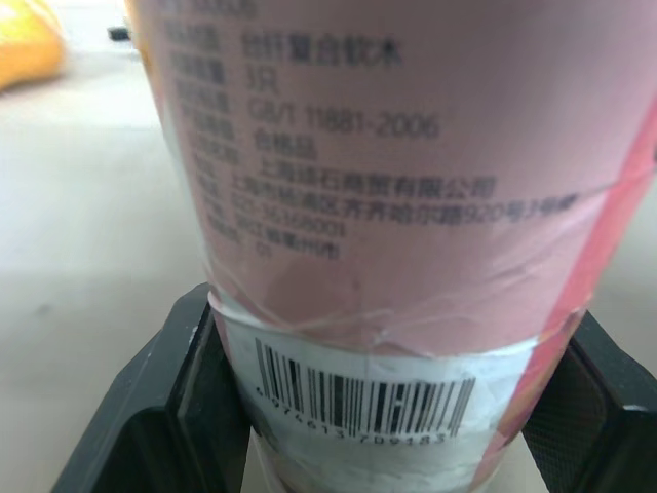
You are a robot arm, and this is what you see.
* **estimated 3D distance, the surface at (151,365) to the surface at (496,230):** 5 cm
* **3D dist the surface at (571,352) to the surface at (95,419):** 7 cm
* **deeper object, the surface at (44,298) vs the surface at (151,365):** the surface at (44,298)
* **distance from camera to the surface at (544,401):** 7 cm
* **camera depth of the surface at (95,419):** 5 cm
* **depth of the surface at (571,352):** 6 cm
* **point-to-point distance the surface at (544,401)–the surface at (174,323):** 6 cm
